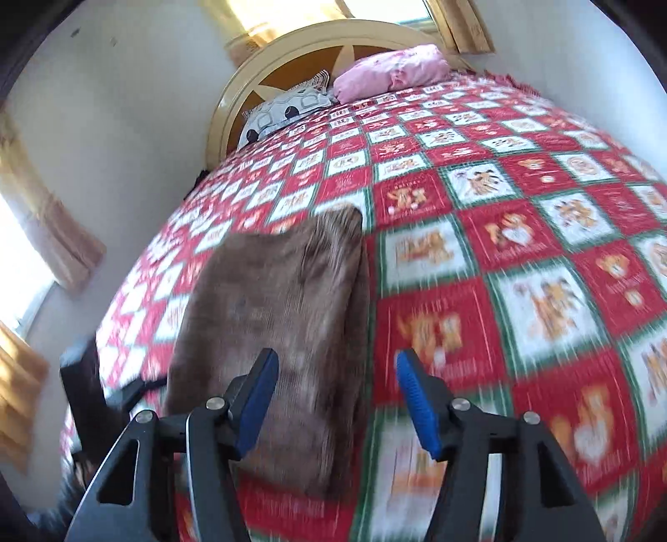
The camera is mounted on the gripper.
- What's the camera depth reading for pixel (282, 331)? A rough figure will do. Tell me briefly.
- Pixel (282, 331) is at a depth of 0.20 m.
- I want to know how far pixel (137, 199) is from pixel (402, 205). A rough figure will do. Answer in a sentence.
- In the real scene, pixel (137, 199) and pixel (402, 205) are separated by 2.05 m, point to point.
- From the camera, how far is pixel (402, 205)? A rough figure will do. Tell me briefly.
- The range from the camera to pixel (402, 205) is 0.29 m.
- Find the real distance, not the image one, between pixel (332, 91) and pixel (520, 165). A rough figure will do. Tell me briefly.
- distance from pixel (332, 91) to pixel (520, 165) is roughly 1.18 m
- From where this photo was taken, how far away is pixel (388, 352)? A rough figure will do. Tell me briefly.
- The distance from the camera to pixel (388, 352) is 0.18 m.
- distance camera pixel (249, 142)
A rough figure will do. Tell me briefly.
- The distance from the camera to pixel (249, 142) is 1.22 m.
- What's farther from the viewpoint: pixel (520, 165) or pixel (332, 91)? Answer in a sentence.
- Of pixel (520, 165) and pixel (332, 91), the one sitting further away is pixel (332, 91).
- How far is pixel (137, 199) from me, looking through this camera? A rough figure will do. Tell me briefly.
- The photo places pixel (137, 199) at a depth of 1.44 m.
